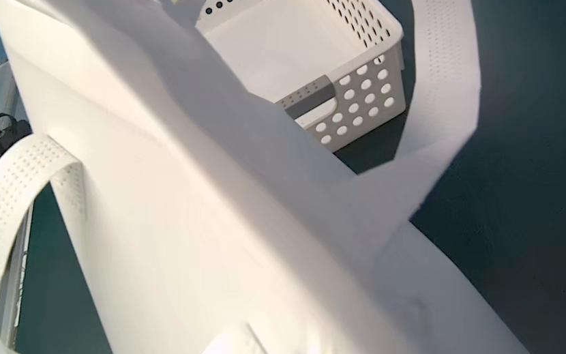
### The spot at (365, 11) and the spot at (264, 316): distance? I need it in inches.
That's roughly 13.0 inches.

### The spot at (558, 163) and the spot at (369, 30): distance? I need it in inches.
That's roughly 7.1 inches.

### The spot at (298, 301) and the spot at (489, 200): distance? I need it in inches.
That's roughly 10.6 inches.

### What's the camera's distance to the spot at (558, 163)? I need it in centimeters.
About 32.0 centimeters from the camera.

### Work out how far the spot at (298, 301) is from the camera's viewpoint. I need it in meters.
Maybe 0.093 meters.

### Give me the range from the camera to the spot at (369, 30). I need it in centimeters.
39.7 centimeters.

